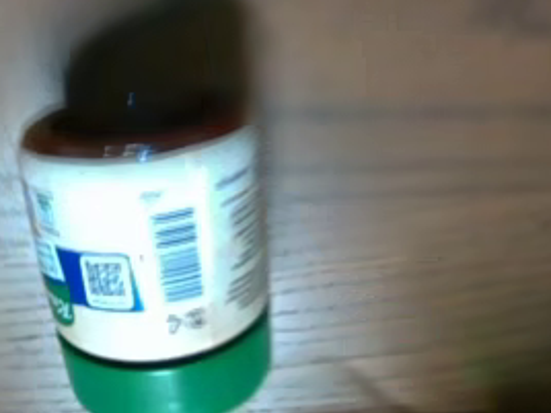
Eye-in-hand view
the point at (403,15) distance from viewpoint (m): 0.212
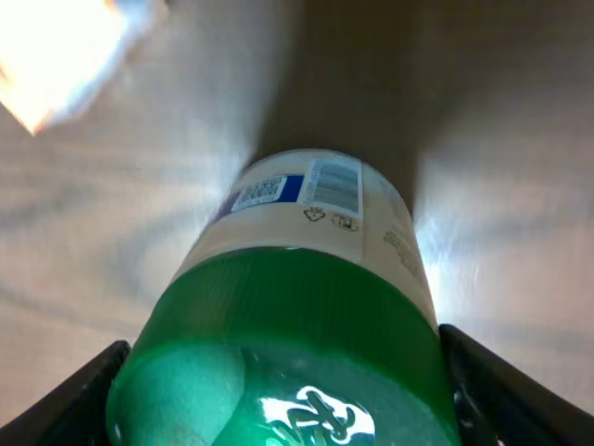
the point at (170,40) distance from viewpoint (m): 0.123
